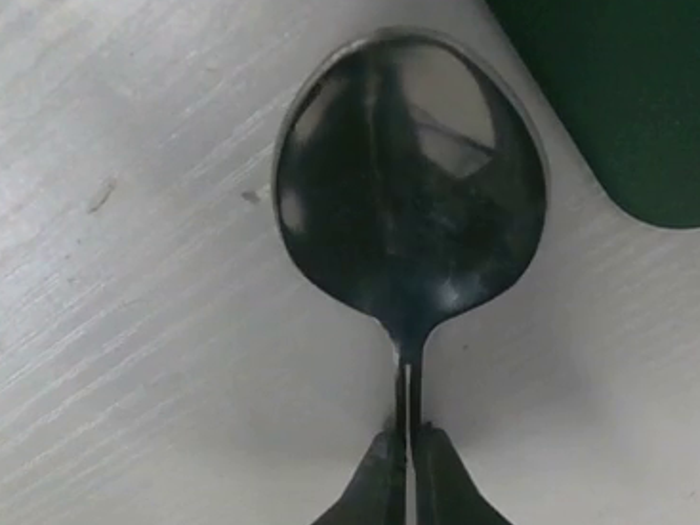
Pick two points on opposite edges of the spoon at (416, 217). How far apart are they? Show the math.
Real size ≈ 3.6 cm
Endpoints: (312, 281), (537, 145)
Apparent size = √((537 - 312)² + (281 - 145)²) = 263 px
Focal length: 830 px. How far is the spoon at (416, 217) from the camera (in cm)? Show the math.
Distance from the camera = focal length × real size / apparent size = 830 × 3.6 / 263 = 11.4 cm
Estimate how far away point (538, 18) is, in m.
0.10
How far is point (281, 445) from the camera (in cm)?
14.9
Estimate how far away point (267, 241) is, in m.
0.12
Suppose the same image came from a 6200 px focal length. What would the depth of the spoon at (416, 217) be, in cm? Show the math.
Distance from the camera = focal length × real size / apparent size = 6200 × 3.6 / 263 = 84.9 cm
